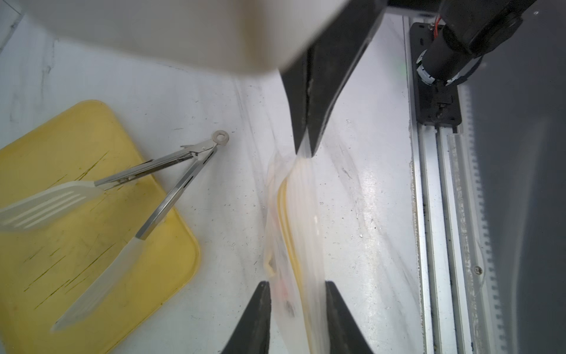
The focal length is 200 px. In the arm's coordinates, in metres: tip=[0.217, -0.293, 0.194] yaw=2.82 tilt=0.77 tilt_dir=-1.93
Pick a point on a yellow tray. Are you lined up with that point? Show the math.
Yellow tray: pixel (81, 145)
Where the gripper would land if lowered straight down: (287, 259)
Gap right in the picture ≈ -0.296 m
Gap up in the picture ≈ 0.146 m
Picture right, in the arm's axes = (cos(yaw), sin(yaw)) = (cos(2.82), sin(2.82)) = (-0.949, 0.316)
Picture up, in the arm's axes = (-sin(yaw), cos(yaw)) = (-0.316, -0.949)
Move = gap right * picture right + gap up * picture up = -0.296 * (-0.949, 0.316) + 0.146 * (-0.316, -0.949) = (0.235, -0.232) m
Target = tip + move = (0.217, -0.293) + (0.235, -0.232) = (0.452, -0.525) m
Length of the move = sqrt(0.235^2 + (-0.232)^2) = 0.330 m
Lined up (within 0.02 m)? 0.330 >= 0.02, so no
